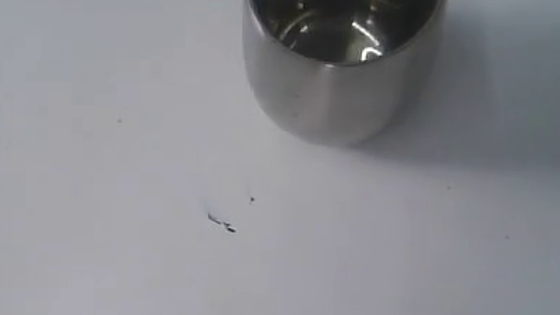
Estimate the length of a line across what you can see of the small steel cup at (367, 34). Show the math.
Real span ~ 6.6 cm
Edges: (244, 34), (438, 34)
Span in the image = 438 - 244 = 194 px
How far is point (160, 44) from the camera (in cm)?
33.3
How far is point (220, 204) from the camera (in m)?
0.302
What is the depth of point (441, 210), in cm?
28.9
